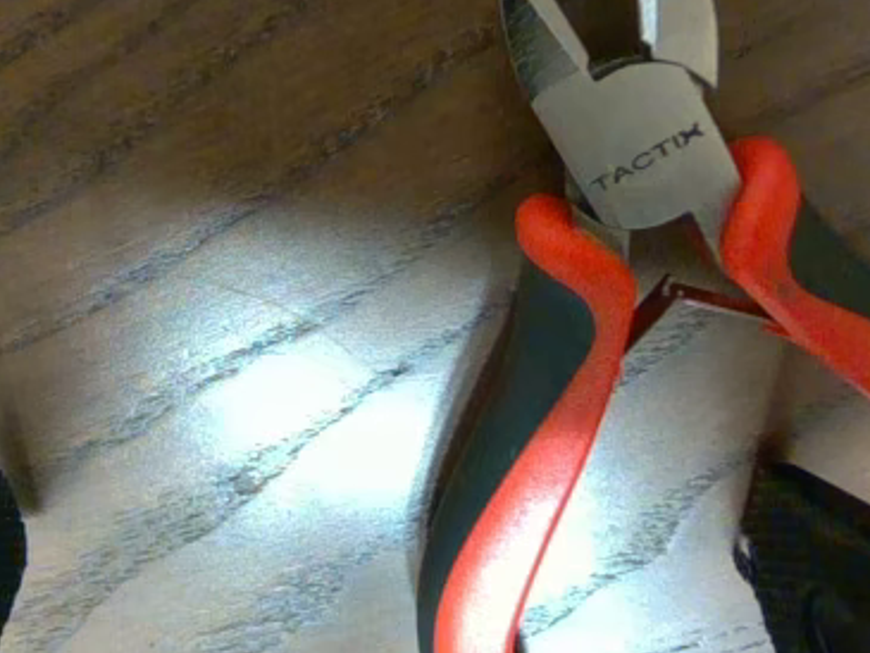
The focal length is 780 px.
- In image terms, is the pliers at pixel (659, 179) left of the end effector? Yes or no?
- No.
